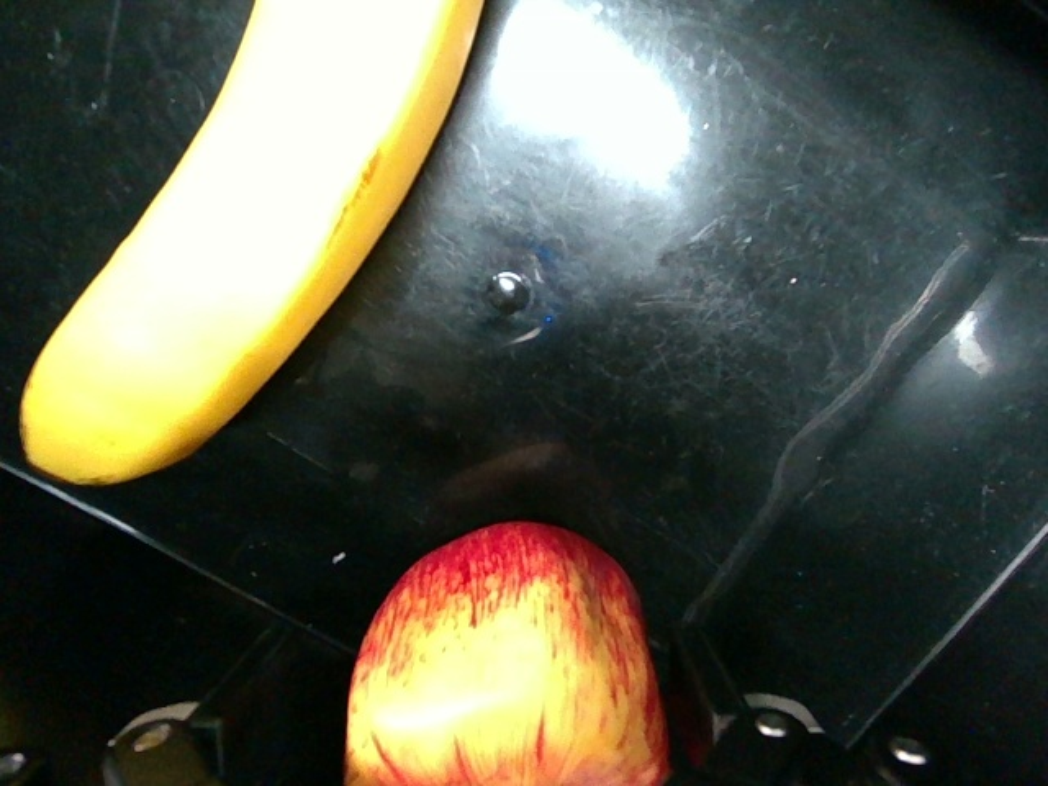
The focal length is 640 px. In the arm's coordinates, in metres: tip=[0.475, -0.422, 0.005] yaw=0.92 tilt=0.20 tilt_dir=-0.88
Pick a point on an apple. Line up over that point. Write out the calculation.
Apple: pixel (506, 662)
Spot straight below the gripper: (494, 610)
Error right in the image ≈ 0.009 m
Error up in the image ≈ 0.028 m (as if seen from straight overhead; perspective puts the point's pixel below the landing spot)
Image right, in the arm's axes = (cos(yaw), sin(yaw)) = (cos(0.92), sin(0.92)) = (0.606, 0.796)
Image up, in the arm's axes = (-sin(yaw), cos(yaw)) = (-0.796, 0.606)
Move = error right · image right + error up · image up = 0.009 · (0.606, 0.796) + 0.028 · (-0.796, 0.606) = (-0.017, 0.024) m
Target = tip + move = (0.475, -0.422) + (-0.017, 0.024) = (0.458, -0.398) m
Distance to move = √((-0.017)² + 0.024²) = 0.029 m
Lined up to begin with (within 0.02 m)? 0.029 ≥ 0.02, so no
